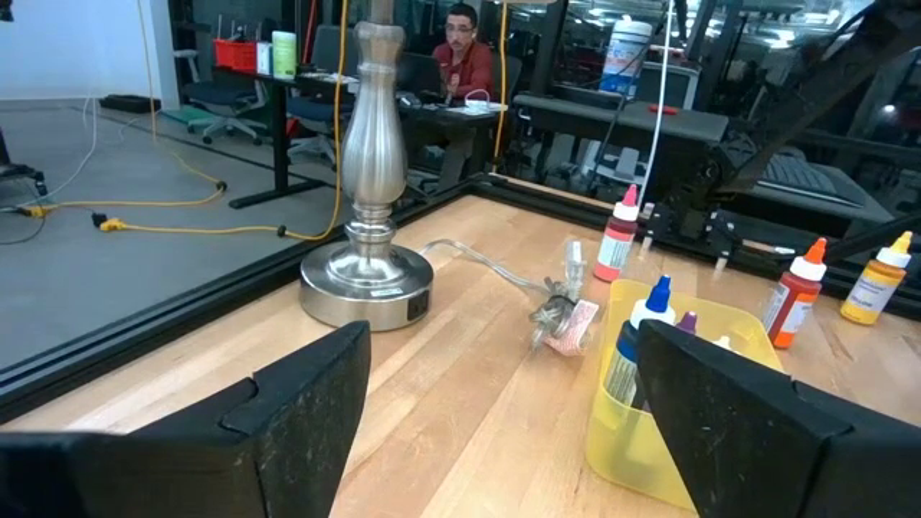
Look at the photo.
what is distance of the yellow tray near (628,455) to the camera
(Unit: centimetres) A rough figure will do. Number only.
27
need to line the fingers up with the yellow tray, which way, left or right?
right
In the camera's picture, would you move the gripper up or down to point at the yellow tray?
down
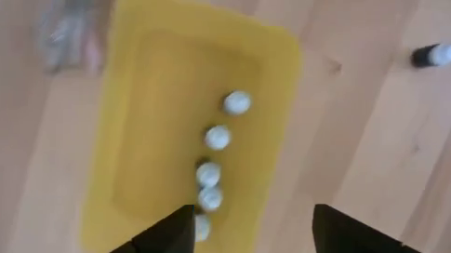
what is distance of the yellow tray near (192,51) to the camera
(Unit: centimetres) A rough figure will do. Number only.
26
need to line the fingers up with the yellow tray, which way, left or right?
left
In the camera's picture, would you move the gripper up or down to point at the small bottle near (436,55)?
up
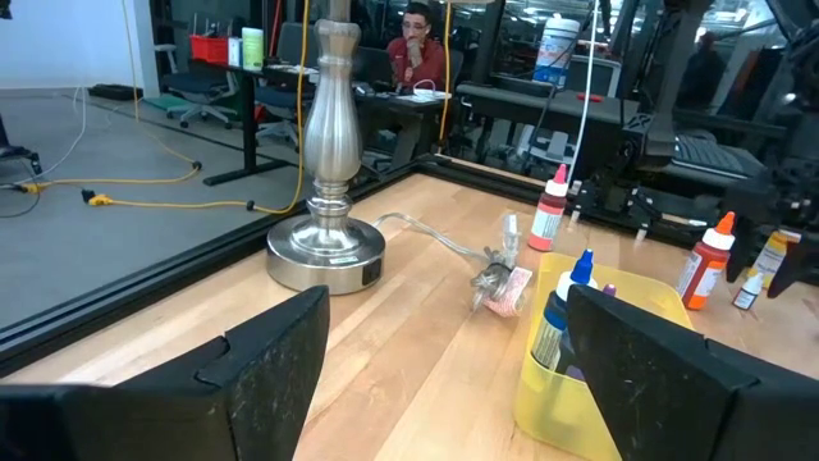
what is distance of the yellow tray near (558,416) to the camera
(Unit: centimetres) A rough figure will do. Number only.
28
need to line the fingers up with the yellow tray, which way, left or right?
right
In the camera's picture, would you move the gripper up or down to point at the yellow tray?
down
